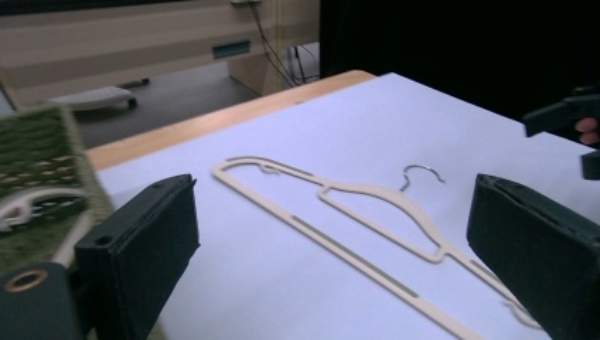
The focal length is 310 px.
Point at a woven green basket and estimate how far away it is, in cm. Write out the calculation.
Pixel: (43, 152)
Edge pixels: (15, 115), (57, 246)
Apparent span = √((57 - 15)² + (246 - 115)²) = 138 px
Physical span ≈ 12.7 cm
Distance = focal length · physical span / apparent span = 310 · 12.7 / 138 = 28.5 cm
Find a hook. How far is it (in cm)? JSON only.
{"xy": [415, 166], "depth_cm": 43.2}
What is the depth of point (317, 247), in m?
0.316
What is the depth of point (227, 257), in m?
0.302
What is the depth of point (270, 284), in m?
0.281
